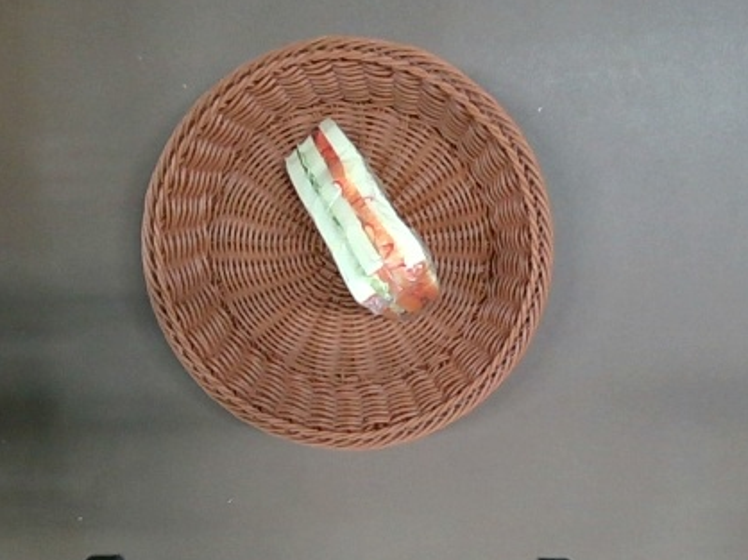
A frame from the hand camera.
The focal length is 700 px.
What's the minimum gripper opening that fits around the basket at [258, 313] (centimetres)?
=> 29.2
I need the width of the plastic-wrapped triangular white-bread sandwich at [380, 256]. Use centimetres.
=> 4.7
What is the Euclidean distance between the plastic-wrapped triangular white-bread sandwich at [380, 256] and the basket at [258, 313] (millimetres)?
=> 161
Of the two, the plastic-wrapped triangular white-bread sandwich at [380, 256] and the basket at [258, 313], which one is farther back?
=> basket
